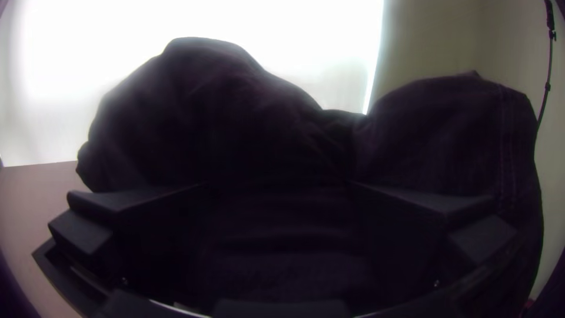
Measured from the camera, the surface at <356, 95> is 622 mm away.
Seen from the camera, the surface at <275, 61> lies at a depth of 504 mm.
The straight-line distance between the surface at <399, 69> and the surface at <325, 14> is 347 mm.
